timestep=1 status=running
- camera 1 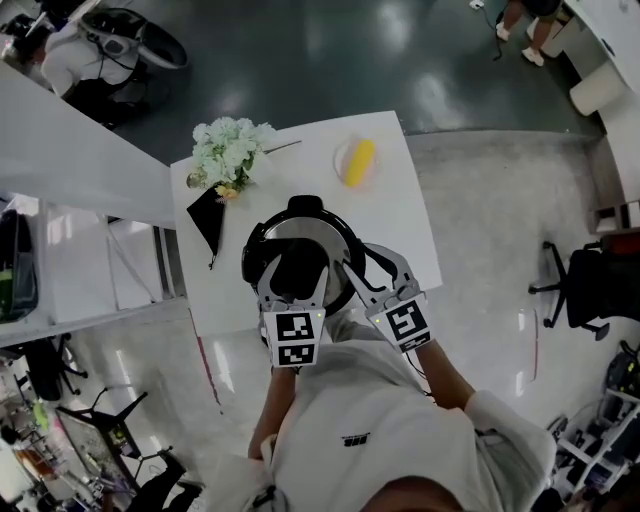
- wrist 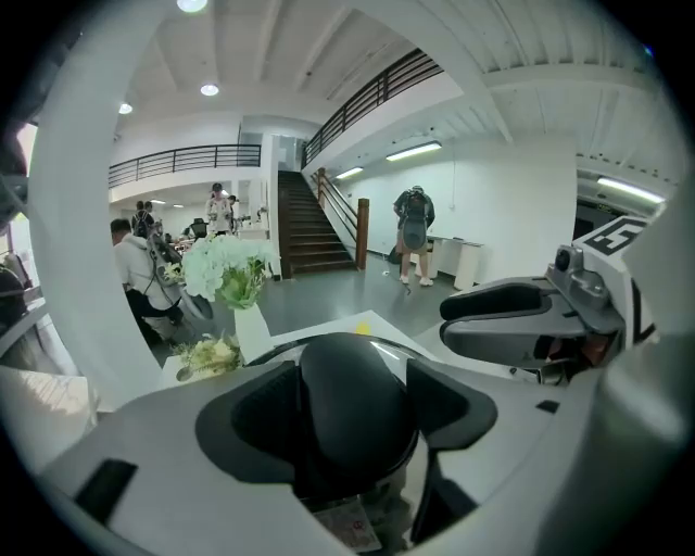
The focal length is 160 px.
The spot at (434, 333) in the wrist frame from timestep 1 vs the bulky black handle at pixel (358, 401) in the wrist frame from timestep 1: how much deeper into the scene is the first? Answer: About 4.4 feet
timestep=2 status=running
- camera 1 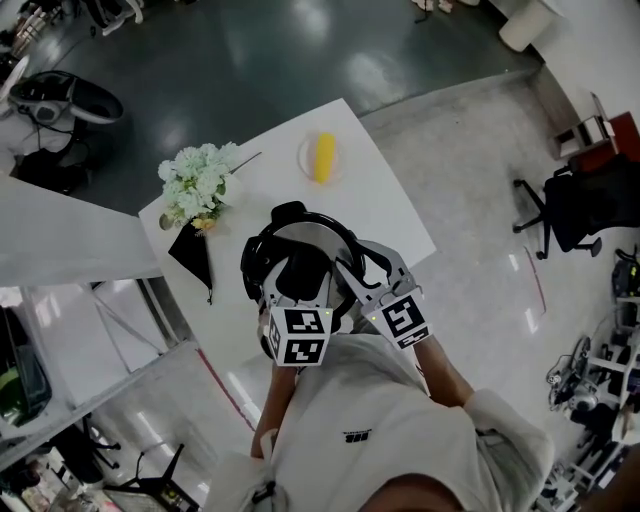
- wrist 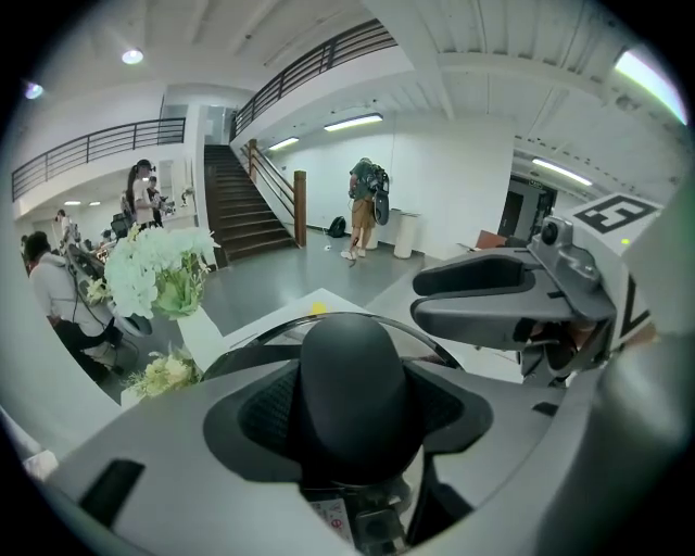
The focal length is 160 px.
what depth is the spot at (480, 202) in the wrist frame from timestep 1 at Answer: About 6.7 feet
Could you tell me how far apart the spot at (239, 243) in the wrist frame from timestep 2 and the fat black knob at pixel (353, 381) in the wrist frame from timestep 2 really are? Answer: About 9.1 feet
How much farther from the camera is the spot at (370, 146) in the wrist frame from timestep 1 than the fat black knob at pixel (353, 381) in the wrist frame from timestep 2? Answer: 8.5 feet
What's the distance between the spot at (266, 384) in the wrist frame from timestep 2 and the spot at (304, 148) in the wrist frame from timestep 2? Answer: About 16.1 feet
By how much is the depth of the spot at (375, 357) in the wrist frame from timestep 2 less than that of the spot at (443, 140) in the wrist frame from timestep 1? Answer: 6.9 feet
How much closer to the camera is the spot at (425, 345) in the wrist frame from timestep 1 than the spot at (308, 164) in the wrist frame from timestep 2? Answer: 7.2 feet
